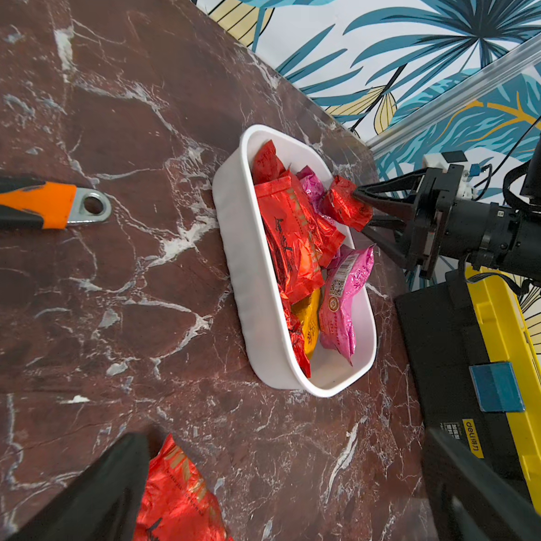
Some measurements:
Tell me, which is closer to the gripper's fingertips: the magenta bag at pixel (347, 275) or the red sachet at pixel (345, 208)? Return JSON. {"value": "magenta bag"}
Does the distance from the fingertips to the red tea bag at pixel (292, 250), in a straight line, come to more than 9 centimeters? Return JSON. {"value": true}
